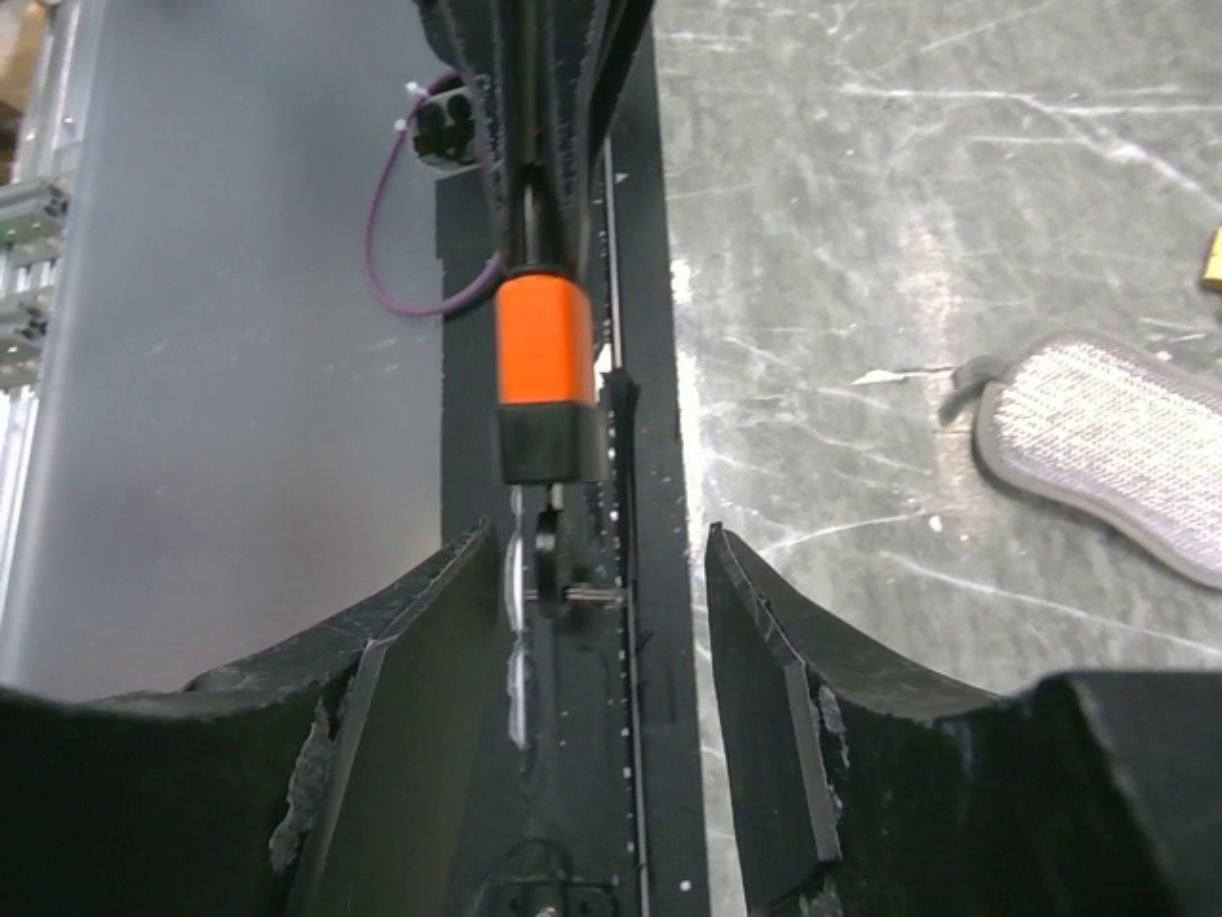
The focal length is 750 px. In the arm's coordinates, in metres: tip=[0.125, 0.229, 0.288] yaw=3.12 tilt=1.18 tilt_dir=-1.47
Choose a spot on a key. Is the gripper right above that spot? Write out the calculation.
Key: pixel (550, 558)
Where the gripper would land: (765, 627)
Error right in the picture ≈ -0.012 m
Error up in the picture ≈ -0.001 m
Picture right, in the arm's axes = (cos(yaw), sin(yaw)) = (cos(3.12), sin(3.12)) = (-1.000, 0.022)
Picture up, in the arm's axes = (-sin(yaw), cos(yaw)) = (-0.022, -1.000)
Move = error right × picture right + error up × picture up = -0.012 × (-1.000, 0.022) + (-0.001) × (-0.022, -1.000) = (0.012, 0.001) m
New position = tip + move = (0.125, 0.229) + (0.012, 0.001) = (0.137, 0.230) m
Length of the move = √(0.012² + 0.001²) = 0.012 m
Lined up (within 0.02 m)? 0.012 < 0.02, so yes
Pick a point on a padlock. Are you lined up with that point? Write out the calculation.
Padlock: pixel (543, 373)
Where the gripper would land: (765, 627)
Error right in the picture ≈ -0.008 m
Error up in the picture ≈ 0.033 m
Picture right, in the arm's axes = (cos(yaw), sin(yaw)) = (cos(3.12), sin(3.12)) = (-1.000, 0.022)
Picture up, in the arm's axes = (-sin(yaw), cos(yaw)) = (-0.022, -1.000)
Move = error right × picture right + error up × picture up = -0.008 × (-1.000, 0.022) + 0.033 × (-0.022, -1.000) = (0.007, -0.033) m
New position = tip + move = (0.125, 0.229) + (0.007, -0.033) = (0.132, 0.196) m
Length of the move = √(0.007² + (-0.033)²) = 0.034 m
Lined up (within 0.02 m)? 0.034 ≥ 0.02, so no
